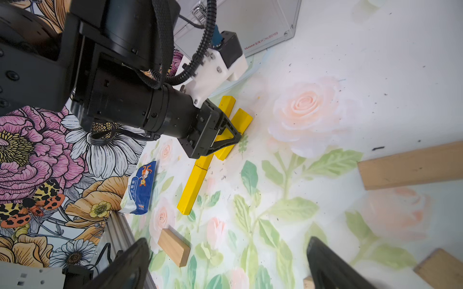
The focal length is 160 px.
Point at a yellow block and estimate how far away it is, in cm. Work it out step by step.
Position in the image: (198, 173)
Endpoints: (182, 213), (200, 168)
Size in pixels = √((200 − 182)² + (213 − 168)²) = 48 px
Physical size ≈ 9.1 cm
Distance from the camera = focal length × physical size ÷ size in pixels = 160 × 9.1 ÷ 48 = 30.3 cm
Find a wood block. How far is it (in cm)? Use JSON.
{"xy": [396, 172], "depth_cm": 14.6}
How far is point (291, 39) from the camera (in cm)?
29.3
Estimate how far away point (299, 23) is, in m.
0.29
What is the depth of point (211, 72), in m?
0.21
